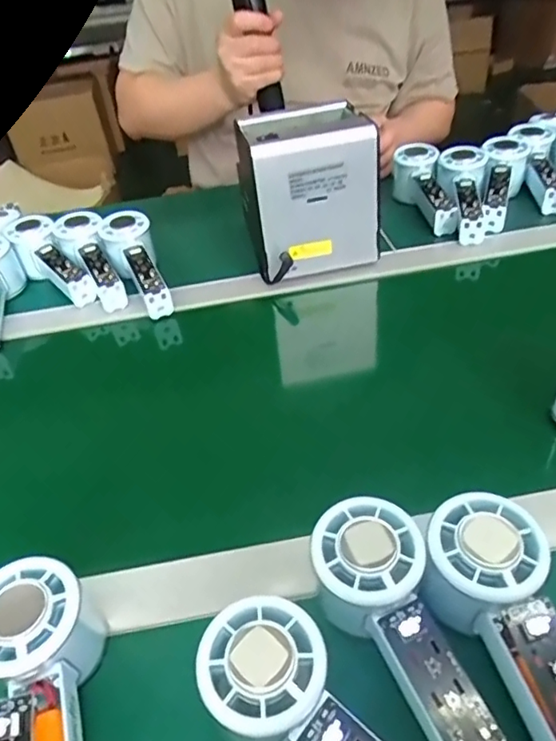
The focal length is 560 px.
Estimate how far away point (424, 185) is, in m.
0.65
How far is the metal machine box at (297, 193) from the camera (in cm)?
59.8
